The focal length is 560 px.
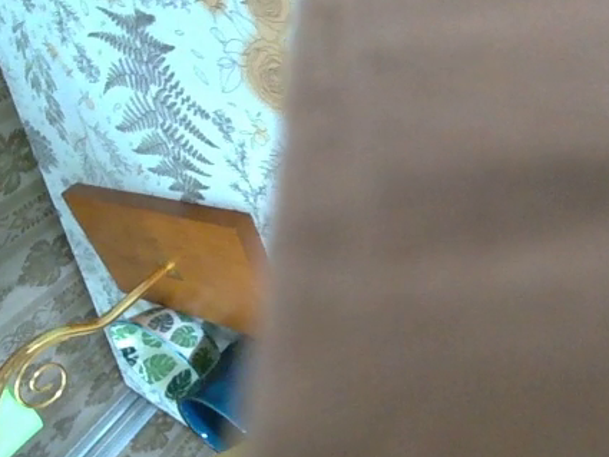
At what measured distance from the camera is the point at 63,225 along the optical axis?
1.962 feet

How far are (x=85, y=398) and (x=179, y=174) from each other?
0.52 metres

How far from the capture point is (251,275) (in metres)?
0.41

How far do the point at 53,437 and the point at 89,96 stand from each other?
1.831ft

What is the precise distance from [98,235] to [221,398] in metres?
0.19

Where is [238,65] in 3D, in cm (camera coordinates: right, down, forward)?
(-3.6, -9.0, 31.2)

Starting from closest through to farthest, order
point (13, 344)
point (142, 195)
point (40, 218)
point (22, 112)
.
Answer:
point (142, 195) < point (22, 112) < point (40, 218) < point (13, 344)

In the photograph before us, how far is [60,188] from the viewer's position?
0.54 m

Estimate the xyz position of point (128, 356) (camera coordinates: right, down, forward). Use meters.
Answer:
(-0.175, 0.127, 0.576)

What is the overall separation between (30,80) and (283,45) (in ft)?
0.86

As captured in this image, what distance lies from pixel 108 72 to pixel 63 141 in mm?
123

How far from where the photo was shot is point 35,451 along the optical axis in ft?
2.50

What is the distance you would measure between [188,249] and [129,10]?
0.18 metres

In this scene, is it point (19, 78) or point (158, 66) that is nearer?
point (158, 66)

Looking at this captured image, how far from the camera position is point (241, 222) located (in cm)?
39.1

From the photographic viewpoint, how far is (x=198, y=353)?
0.50 m

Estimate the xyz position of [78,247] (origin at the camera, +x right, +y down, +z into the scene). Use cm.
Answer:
(-24.0, 2.0, 61.6)

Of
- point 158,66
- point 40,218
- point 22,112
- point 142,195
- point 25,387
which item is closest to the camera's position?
point 158,66

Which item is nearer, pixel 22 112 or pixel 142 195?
pixel 142 195

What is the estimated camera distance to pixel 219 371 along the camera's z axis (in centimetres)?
45.2

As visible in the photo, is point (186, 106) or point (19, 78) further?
point (19, 78)

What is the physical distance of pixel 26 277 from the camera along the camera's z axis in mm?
617

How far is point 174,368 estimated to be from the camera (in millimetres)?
582
